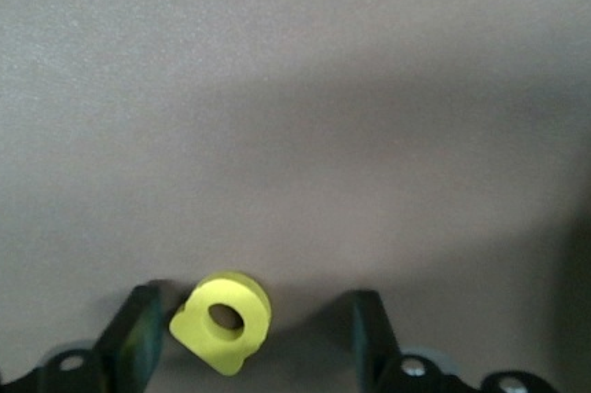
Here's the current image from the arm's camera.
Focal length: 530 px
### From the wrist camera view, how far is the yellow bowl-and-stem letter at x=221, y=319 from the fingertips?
1.4 cm.

